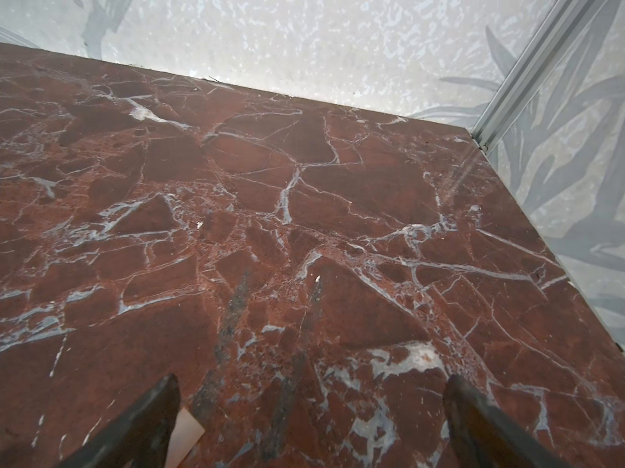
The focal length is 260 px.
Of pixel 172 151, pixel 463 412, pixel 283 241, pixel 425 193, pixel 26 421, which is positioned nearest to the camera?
pixel 463 412

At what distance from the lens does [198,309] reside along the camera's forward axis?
0.556 ft

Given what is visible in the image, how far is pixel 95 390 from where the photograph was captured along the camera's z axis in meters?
0.134

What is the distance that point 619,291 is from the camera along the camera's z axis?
27.9 cm

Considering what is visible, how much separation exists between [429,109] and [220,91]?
329mm

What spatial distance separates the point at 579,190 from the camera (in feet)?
1.066

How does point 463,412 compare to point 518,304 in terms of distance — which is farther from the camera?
point 518,304

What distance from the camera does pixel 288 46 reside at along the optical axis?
1.214 ft

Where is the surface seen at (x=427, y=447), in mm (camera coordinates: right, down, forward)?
(64, 112, 148)

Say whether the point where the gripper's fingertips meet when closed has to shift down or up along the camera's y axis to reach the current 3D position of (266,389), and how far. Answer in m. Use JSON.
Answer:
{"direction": "down", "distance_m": 0.032}

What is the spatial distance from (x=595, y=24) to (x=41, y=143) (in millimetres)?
611

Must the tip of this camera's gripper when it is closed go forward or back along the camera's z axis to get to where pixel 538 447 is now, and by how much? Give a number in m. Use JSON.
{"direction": "back", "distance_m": 0.031}

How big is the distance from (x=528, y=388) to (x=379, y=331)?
0.106 metres

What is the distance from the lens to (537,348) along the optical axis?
0.201 m

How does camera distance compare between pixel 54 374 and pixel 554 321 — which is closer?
pixel 54 374

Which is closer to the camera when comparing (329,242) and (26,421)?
(26,421)

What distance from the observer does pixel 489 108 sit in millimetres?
432

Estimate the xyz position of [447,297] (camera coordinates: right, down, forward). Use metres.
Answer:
(0.108, 0.048, 0.214)

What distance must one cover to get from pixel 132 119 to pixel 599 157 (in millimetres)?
521

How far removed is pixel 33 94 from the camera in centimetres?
26.9

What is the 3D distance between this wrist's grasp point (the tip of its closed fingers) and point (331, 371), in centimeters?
7.6

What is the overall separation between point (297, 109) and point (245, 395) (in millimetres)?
320

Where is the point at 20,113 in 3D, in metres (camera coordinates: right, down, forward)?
(-0.281, -0.110, 0.250)

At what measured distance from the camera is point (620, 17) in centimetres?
30.4

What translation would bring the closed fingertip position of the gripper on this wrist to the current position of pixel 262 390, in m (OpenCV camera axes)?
(-0.026, 0.032, 0.055)

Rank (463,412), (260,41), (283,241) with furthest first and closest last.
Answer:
(260,41) > (283,241) > (463,412)

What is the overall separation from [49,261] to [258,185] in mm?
157
